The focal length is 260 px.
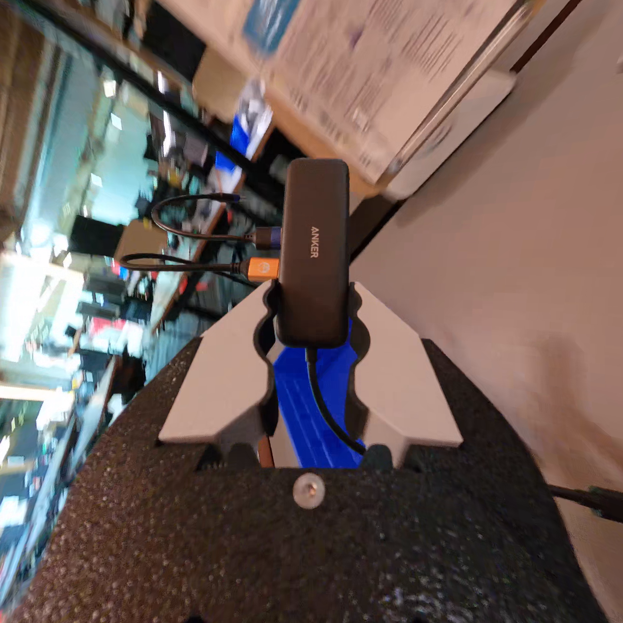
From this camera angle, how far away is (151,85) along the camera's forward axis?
0.574 metres

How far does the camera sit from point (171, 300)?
72.26 inches

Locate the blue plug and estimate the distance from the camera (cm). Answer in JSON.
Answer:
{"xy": [268, 237], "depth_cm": 16.3}

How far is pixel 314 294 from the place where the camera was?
139mm

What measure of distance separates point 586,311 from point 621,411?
97 millimetres

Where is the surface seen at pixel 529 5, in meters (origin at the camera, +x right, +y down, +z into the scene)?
(0.265, -0.372, 0.318)

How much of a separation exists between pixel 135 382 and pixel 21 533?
10.681 feet

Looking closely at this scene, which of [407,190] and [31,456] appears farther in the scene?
[31,456]

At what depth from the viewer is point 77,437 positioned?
3214mm

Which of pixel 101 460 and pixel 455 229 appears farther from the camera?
pixel 455 229

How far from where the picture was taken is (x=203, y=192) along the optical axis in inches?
84.21

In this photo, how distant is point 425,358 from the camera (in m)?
0.086

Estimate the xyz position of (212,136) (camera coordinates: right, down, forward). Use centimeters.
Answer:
(-25.1, -44.5, 66.3)

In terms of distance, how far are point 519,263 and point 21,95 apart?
299.99 inches

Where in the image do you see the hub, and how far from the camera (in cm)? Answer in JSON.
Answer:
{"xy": [311, 256], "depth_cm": 14.4}

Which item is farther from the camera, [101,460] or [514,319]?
[514,319]

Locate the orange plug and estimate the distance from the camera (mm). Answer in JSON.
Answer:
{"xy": [261, 268], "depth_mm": 156}

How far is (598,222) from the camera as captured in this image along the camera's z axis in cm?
28.4

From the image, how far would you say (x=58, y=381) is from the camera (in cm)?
459.6

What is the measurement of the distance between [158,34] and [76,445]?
157.83 inches
